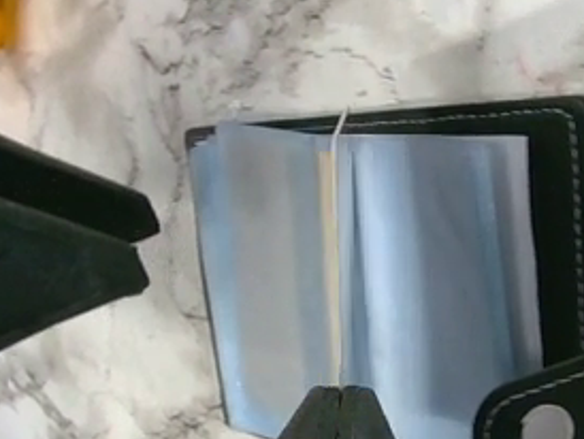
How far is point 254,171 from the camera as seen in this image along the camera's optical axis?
245mm

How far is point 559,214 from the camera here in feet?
0.536

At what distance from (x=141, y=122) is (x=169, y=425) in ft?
0.431

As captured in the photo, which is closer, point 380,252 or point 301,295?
point 380,252

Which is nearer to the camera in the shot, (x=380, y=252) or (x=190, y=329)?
(x=380, y=252)

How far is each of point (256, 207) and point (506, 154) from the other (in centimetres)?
10.1

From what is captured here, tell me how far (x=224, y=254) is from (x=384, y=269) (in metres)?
0.077

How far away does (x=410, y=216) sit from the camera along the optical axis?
0.634ft

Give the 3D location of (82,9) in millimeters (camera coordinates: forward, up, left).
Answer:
(340, 80, 80)

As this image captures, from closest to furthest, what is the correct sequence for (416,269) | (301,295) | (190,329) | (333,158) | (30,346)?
(416,269) → (333,158) → (301,295) → (190,329) → (30,346)

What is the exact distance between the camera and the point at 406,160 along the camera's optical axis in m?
0.190

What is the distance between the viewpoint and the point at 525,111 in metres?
0.166

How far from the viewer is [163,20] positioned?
29.1 cm

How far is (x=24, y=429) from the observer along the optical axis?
0.564 meters

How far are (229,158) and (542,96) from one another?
0.115 meters

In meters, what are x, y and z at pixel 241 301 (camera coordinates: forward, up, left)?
(0.265, -0.026, 0.015)

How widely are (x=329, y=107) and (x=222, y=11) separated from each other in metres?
0.055

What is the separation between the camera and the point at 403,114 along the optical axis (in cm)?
19.8

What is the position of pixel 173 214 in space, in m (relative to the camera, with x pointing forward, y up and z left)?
(0.314, 0.001, 0.043)

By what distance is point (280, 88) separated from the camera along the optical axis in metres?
0.242

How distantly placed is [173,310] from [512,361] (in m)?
0.185

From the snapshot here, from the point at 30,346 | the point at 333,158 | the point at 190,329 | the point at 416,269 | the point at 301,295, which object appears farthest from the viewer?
the point at 30,346

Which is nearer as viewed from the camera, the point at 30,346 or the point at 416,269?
the point at 416,269
